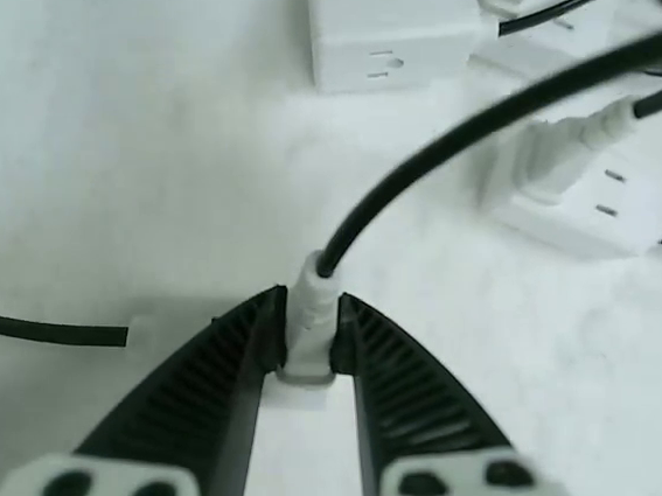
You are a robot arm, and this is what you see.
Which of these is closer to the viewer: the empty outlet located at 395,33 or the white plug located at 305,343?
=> The white plug
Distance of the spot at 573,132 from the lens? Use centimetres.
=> 13.7 cm
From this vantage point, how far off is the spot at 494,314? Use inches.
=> 6.6 in
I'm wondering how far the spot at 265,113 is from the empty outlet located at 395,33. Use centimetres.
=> 4.8 cm
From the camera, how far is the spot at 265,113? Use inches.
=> 6.7 in
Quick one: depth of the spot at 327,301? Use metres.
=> 0.118 m
